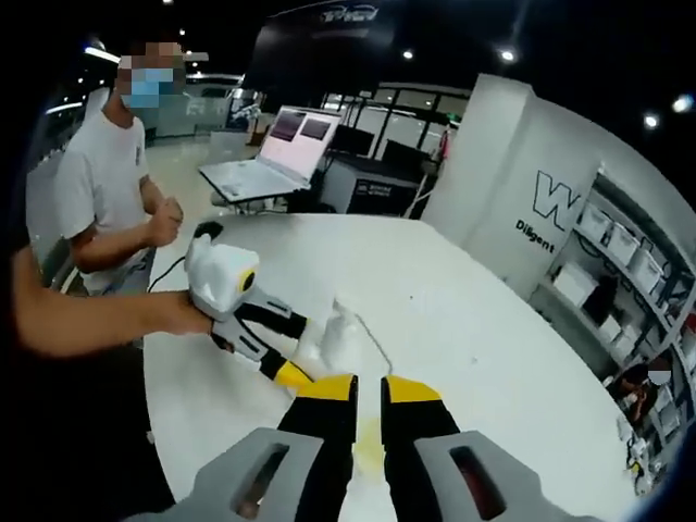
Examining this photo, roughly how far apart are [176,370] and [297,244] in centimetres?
44.8

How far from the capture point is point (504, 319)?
0.64m

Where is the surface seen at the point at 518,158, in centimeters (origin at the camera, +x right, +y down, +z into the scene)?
(195.5, -135.3, 207.5)

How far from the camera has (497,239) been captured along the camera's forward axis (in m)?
2.54

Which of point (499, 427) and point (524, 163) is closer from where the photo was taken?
point (499, 427)

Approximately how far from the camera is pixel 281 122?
0.69 m

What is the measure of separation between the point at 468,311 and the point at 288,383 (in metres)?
0.56

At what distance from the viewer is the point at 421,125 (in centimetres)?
326.2

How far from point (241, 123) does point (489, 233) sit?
16.603ft

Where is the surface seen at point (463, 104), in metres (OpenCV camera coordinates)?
(1.596, -2.484, 2.562)

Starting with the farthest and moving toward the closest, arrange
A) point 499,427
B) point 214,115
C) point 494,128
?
point 214,115 > point 494,128 > point 499,427

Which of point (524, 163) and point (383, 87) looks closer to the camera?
point (524, 163)

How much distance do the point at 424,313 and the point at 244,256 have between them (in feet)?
1.45

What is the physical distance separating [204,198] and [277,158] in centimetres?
217.4

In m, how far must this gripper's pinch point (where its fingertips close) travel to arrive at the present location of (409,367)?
0.30

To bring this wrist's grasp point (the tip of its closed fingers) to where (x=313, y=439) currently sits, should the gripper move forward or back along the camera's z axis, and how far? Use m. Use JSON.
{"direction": "back", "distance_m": 0.073}

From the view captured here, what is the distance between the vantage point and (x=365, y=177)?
92.25 inches

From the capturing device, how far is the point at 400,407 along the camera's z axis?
76 mm

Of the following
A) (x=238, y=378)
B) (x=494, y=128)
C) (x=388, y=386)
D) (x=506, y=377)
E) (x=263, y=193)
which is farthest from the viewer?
(x=494, y=128)

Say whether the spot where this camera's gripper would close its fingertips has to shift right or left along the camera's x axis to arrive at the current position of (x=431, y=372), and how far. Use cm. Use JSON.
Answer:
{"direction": "right", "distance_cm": 12.6}

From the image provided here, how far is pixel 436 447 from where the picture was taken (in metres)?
0.05

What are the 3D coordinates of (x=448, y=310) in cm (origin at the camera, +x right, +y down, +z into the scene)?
(24.4, 11.3, 58.3)

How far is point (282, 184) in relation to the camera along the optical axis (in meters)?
0.61

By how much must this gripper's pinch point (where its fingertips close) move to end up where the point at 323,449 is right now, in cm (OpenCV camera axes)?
(-2.2, -0.2, -7.6)

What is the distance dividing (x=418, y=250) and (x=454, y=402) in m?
0.60

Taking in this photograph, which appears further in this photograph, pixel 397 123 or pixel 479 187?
pixel 397 123

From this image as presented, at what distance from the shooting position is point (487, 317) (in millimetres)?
622
